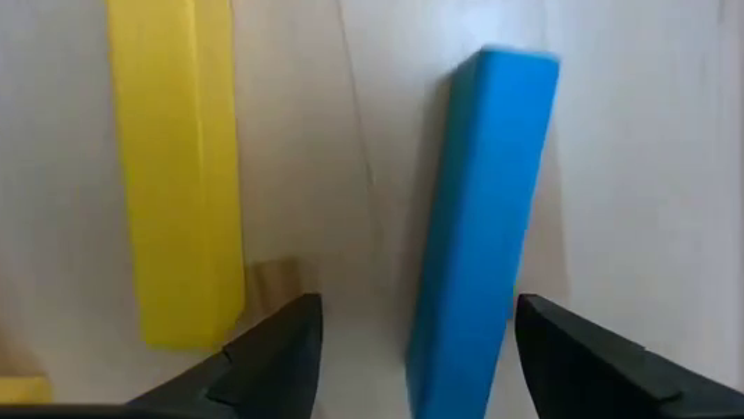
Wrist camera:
(1) What is the separation between the fingertips and the yellow block @ (168, 18)? In cm, please.
Solution: 7.9 cm
(2) What two moves in the plane normal to the approach direction would put the TCP in line with the blue block @ (505, 80)? In cm, please.
Solution: right by 1.2 cm, up by 5.4 cm
(3) Could you estimate how far the blue block @ (505, 80) is from the camera? In cm, please.
Solution: 7.8 cm
